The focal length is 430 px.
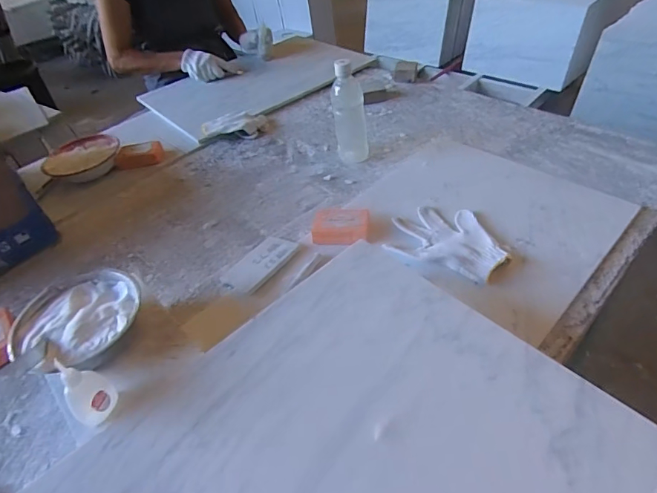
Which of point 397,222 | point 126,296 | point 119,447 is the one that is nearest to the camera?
point 119,447

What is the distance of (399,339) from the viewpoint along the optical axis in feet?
1.56

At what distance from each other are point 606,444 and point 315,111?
932 millimetres

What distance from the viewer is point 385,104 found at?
1.09m

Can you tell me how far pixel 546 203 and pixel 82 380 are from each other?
72.6 cm

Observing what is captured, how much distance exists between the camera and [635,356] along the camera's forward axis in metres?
1.40

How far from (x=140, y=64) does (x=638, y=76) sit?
197.0 centimetres

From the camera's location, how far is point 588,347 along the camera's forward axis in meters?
1.44

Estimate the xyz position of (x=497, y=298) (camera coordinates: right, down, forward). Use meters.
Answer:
(0.240, 0.073, 0.609)

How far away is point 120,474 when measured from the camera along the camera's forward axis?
1.371ft

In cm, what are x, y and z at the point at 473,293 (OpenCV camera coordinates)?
(20.7, 6.7, 61.4)

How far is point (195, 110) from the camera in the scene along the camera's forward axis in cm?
112.4

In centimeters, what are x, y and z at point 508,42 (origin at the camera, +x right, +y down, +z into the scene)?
(96.4, -108.7, 229.2)

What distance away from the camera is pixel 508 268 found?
64.2 cm

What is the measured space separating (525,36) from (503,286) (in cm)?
211.4

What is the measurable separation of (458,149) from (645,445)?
632 mm

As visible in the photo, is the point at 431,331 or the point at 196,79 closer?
the point at 431,331

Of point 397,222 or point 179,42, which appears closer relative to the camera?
point 397,222

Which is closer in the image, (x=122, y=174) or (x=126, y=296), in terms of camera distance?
(x=126, y=296)

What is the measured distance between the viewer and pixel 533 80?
2.34m

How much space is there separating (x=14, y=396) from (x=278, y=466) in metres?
0.44

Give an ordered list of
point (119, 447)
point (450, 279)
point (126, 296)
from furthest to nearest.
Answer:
point (450, 279) > point (126, 296) > point (119, 447)

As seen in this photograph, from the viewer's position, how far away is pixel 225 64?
1248 millimetres
